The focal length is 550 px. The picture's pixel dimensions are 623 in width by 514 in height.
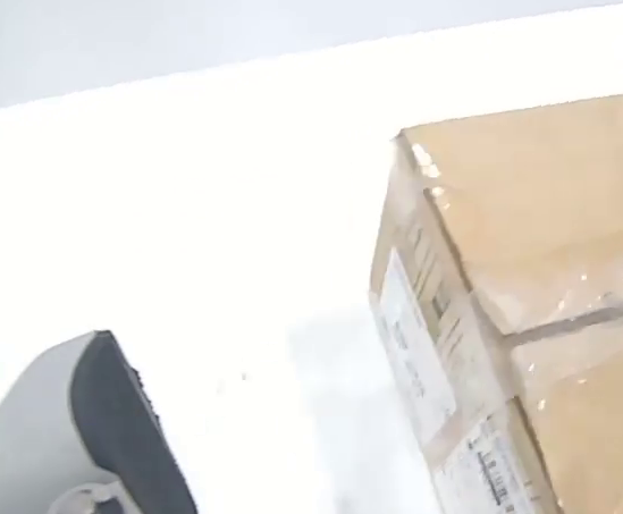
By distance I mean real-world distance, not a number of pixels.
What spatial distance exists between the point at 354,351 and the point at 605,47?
1.421 feet

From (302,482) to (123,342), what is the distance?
156mm

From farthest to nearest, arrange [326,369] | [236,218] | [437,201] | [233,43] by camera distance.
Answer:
[233,43]
[236,218]
[326,369]
[437,201]

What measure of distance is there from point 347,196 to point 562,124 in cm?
20.5

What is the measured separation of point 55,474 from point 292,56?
493mm

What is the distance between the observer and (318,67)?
522 mm

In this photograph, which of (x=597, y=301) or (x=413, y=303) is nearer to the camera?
(x=597, y=301)

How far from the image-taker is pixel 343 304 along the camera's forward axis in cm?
40.4

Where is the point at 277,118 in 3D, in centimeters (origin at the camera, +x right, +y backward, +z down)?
(-2.7, -49.2, -11.5)

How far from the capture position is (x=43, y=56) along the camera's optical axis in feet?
4.523

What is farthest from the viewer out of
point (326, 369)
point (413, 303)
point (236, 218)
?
point (236, 218)

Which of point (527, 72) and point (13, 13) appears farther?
point (13, 13)

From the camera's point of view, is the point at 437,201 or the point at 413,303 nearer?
the point at 437,201

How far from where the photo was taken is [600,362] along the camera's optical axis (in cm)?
20.3

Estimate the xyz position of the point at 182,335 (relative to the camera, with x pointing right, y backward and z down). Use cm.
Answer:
(-8.9, -39.0, 5.5)

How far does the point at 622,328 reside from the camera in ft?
0.695

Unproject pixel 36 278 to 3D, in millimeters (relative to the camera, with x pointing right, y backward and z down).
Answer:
(-190, -410, 16)

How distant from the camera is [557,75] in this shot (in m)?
0.533

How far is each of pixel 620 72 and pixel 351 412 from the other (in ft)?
1.476

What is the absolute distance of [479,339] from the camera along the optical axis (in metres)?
0.215

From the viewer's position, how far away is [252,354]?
1.258ft

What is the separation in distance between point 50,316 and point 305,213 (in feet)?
0.639

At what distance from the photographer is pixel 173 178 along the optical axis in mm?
457
